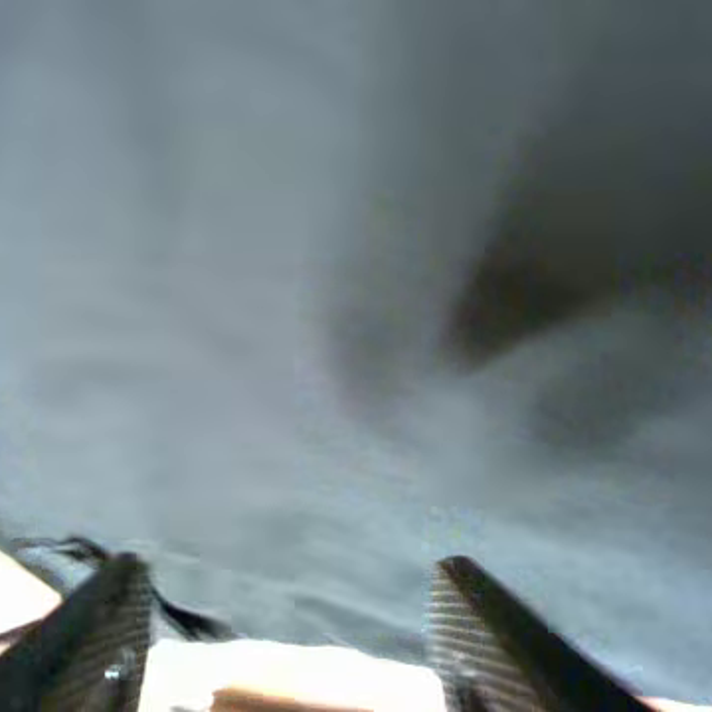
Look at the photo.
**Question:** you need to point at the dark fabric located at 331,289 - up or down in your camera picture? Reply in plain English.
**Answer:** I'd say up.

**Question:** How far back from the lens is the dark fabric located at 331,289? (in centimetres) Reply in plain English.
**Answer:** The camera is 11.8 cm from the dark fabric located at 331,289.

